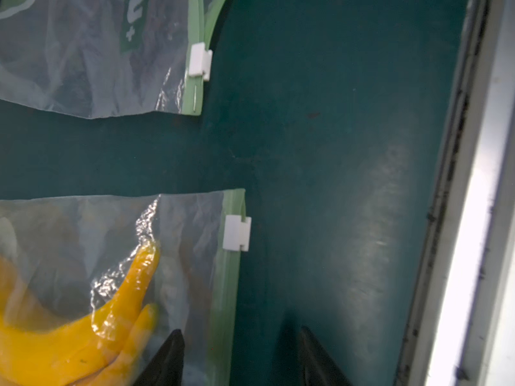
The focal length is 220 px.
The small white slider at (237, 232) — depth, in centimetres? roughly 11.6 cm
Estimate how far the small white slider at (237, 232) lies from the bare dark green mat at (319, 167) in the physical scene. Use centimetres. roughly 5.4 cm
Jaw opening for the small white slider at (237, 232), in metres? roughly 0.014 m
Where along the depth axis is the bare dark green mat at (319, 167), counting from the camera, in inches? roughly 4.4 in
